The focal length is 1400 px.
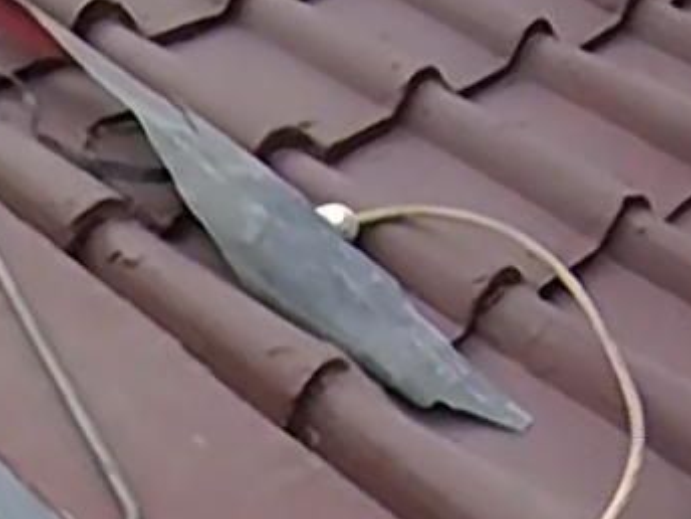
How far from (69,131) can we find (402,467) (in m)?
0.464

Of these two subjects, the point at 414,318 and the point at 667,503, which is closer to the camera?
the point at 667,503

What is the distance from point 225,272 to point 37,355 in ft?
0.742

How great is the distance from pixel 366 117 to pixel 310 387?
0.405m

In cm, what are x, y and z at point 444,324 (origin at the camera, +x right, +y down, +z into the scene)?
(7.5, 4.9, 105.4)

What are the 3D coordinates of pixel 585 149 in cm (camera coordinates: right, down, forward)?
(21.8, -9.9, 126.4)

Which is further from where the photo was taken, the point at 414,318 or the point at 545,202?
the point at 545,202

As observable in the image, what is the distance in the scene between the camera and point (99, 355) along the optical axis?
85.3 cm

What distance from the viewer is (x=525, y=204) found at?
3.886 feet

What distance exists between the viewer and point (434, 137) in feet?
4.194

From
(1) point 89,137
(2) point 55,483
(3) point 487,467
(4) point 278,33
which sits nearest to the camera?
(2) point 55,483

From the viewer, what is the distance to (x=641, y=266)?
3.800 feet

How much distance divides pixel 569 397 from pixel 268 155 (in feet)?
1.108

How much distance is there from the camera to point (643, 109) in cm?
138.2

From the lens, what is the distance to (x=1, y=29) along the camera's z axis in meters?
1.239

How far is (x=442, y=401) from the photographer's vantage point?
983 mm

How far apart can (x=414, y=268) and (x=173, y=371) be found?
28.6cm

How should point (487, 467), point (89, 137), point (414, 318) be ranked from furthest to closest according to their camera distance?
point (89, 137)
point (414, 318)
point (487, 467)

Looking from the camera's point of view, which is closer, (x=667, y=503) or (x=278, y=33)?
(x=667, y=503)

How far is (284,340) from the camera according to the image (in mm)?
968

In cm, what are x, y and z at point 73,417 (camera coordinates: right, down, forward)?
(-15.6, 9.1, 81.1)

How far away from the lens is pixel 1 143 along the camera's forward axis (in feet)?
3.620

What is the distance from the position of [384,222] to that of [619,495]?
323 millimetres
